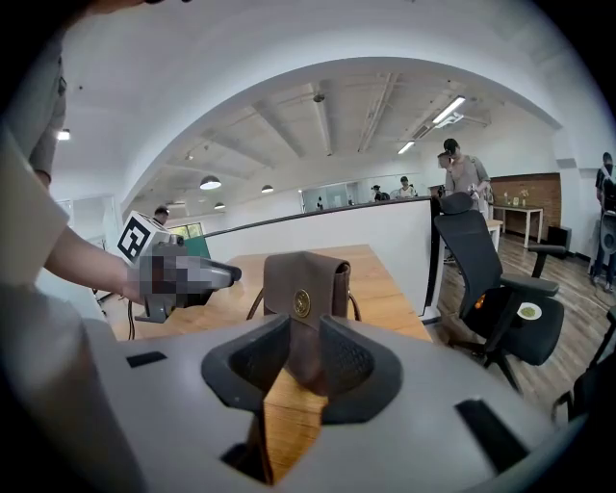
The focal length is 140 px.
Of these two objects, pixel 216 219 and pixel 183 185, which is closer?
pixel 183 185

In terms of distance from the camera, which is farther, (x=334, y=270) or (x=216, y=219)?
(x=216, y=219)

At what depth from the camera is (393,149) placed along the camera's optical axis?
5.119 meters

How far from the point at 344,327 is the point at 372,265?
0.568 meters

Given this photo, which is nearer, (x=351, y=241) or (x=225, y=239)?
(x=351, y=241)

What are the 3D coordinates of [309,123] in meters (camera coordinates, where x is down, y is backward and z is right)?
(-3.761, -3.734, 0.014)

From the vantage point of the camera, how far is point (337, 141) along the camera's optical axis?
4.857 meters

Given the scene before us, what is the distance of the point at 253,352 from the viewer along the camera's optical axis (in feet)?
0.205

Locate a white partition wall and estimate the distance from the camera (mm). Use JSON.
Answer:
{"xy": [317, 237], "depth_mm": 985}

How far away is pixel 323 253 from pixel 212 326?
2.224 ft

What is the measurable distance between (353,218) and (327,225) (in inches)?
6.92

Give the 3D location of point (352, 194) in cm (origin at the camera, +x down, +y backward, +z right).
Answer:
(-220.4, -592.7, 188.1)

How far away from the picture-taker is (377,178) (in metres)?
5.601

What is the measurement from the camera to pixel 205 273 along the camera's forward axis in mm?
178

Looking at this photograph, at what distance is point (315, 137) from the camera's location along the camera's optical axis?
15.098 ft

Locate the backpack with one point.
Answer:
[306,288]

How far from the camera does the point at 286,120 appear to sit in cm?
342.1

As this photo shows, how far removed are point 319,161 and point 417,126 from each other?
392.8 centimetres

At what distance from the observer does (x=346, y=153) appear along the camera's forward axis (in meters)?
5.479
